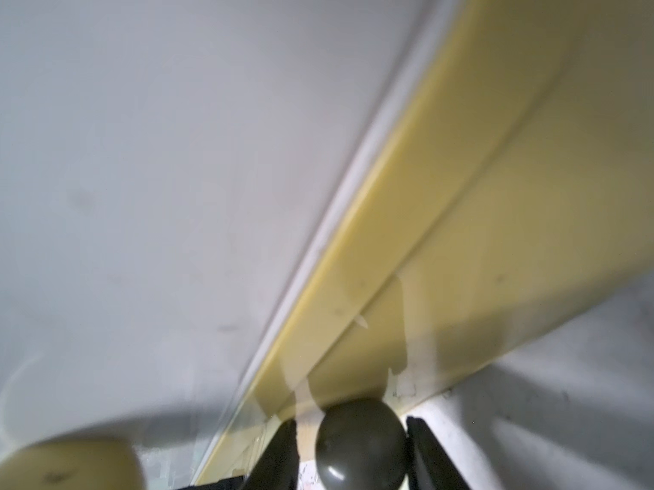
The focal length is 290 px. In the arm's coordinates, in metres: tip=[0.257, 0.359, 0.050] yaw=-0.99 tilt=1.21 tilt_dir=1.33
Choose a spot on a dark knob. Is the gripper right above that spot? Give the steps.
Dark knob: at (358, 458)
Where the gripper would land: (345, 430)
Offset right in the picture ≈ 0.016 m
Offset up in the picture ≈ -0.002 m
Picture right, in the arm's axes = (cos(yaw), sin(yaw)) = (cos(-0.99), sin(-0.99)) = (0.549, -0.836)
Picture up, in the arm's axes = (-sin(yaw), cos(yaw)) = (0.836, 0.549)
Move = offset right × picture right + offset up × picture up = 0.016 × (0.549, -0.836) + (-0.002) × (0.836, 0.549) = (0.007, -0.014) m
Goal = tip + move = (0.257, 0.359) + (0.007, -0.014) = (0.264, 0.345) m
Distance to move = √(0.007² + (-0.014)²) = 0.016 m
Lined up (within 0.02 m)? 0.016 < 0.02, so yes
